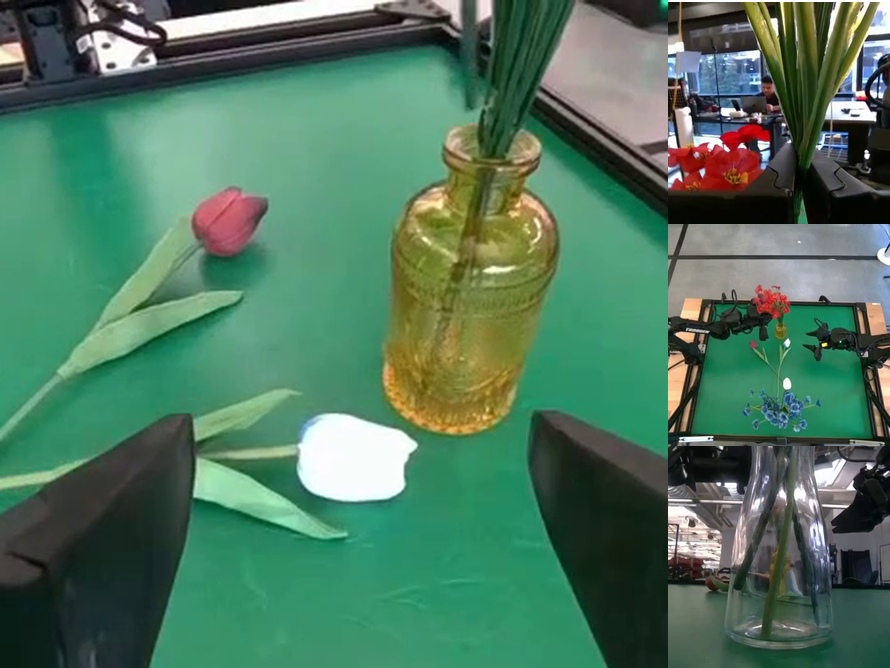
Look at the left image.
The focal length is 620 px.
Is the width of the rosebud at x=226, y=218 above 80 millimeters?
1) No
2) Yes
1)
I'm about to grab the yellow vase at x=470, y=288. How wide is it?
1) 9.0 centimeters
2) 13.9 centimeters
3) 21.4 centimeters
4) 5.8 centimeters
4)
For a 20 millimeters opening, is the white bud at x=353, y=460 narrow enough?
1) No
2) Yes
1)
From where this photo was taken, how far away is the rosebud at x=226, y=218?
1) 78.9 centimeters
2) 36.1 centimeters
2)
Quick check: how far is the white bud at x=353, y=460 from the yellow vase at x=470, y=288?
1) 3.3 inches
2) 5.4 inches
1)
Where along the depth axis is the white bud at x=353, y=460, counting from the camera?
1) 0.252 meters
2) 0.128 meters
1)
